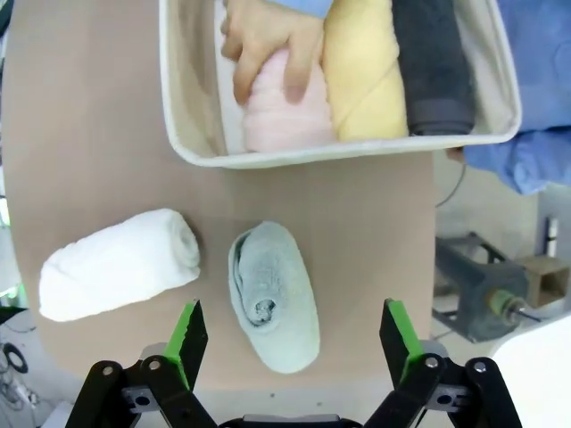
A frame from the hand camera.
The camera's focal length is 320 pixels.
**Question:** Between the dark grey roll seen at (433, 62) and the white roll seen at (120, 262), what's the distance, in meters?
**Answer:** 0.365 m

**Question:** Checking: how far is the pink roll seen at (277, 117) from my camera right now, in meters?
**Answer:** 0.274 m

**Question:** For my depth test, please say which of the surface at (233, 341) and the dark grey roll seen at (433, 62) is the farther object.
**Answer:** the surface at (233, 341)

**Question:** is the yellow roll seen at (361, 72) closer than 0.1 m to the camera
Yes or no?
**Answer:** no

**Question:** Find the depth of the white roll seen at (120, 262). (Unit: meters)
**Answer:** 0.298 m

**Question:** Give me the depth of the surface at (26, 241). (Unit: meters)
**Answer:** 0.366 m

